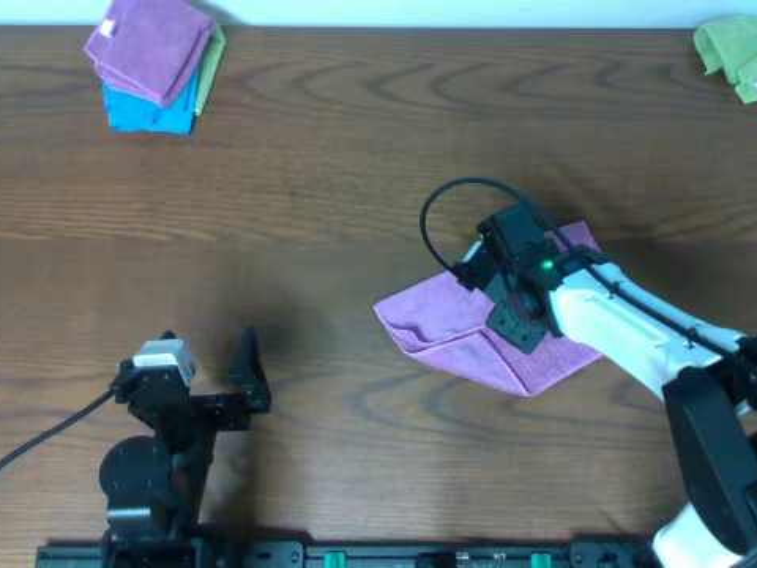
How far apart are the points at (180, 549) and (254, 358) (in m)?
0.193
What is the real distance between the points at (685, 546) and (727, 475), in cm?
20.2
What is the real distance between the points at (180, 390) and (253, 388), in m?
0.068
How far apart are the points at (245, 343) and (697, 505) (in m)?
0.440
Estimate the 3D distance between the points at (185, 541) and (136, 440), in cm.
10.3
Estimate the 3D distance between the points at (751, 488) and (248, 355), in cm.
45.8
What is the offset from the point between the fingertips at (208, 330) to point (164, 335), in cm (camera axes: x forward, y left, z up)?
-0.2, 4.6, -0.5
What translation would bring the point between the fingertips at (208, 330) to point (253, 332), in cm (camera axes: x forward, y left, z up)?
-1.1, -4.9, -0.1
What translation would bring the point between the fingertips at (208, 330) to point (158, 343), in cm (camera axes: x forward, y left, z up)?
-1.5, 4.8, -1.2
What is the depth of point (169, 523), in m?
0.607
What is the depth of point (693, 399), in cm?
45.1
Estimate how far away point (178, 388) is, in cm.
68.9
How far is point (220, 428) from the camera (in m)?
0.724
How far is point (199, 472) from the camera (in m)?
0.668
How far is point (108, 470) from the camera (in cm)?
57.7
